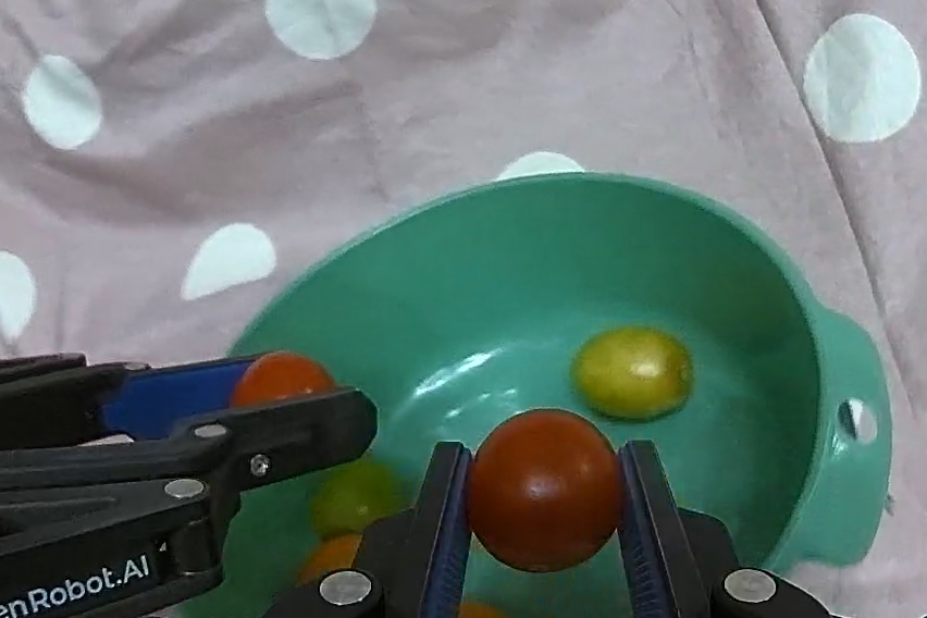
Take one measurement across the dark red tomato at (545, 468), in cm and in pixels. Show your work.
Real size ≈ 2.8 cm
Endpoints: (545, 409), (545, 571)
Size in pixels = 571 − 409 = 162 px
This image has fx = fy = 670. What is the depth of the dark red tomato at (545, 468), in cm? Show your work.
Distance from the camera = focal length × real size / size in pixels = 670 × 2.8 / 162 = 11.6 cm
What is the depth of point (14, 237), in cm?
38.9
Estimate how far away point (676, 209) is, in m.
0.222
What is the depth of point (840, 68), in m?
0.313
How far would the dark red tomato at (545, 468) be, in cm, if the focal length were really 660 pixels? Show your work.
Distance from the camera = focal length × real size / size in pixels = 660 × 2.8 / 162 = 11.4 cm
